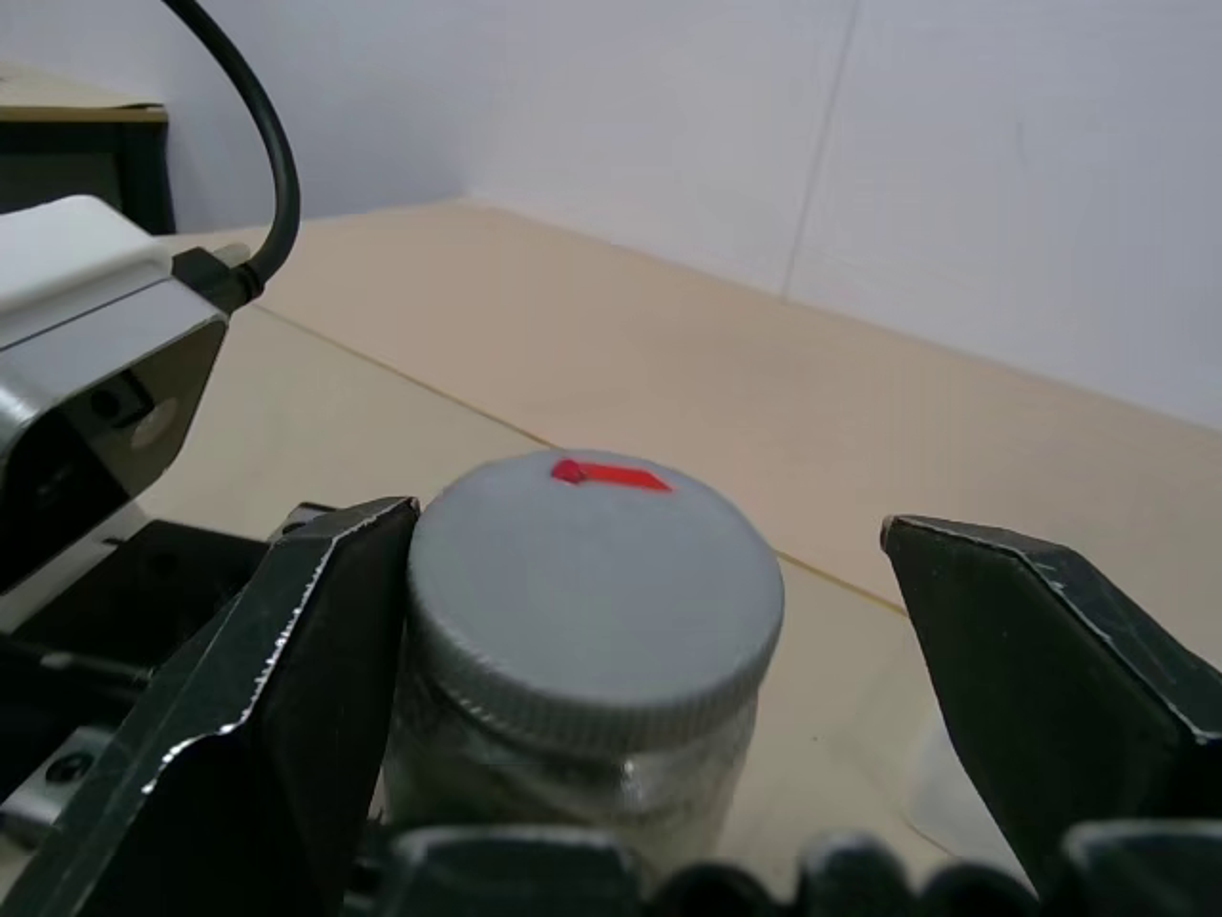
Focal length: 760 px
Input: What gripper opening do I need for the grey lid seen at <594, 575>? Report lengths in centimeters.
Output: Roughly 4.2 cm.
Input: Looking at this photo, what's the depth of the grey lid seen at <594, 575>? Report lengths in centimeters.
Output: Roughly 8.5 cm.
